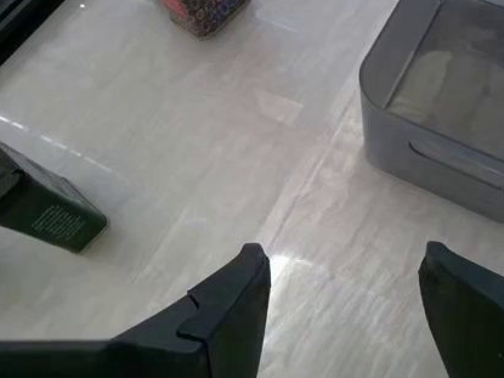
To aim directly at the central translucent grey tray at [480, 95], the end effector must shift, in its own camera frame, up.
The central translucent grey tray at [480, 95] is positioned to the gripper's right.
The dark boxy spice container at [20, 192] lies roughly 18.2 cm from the fingertips.
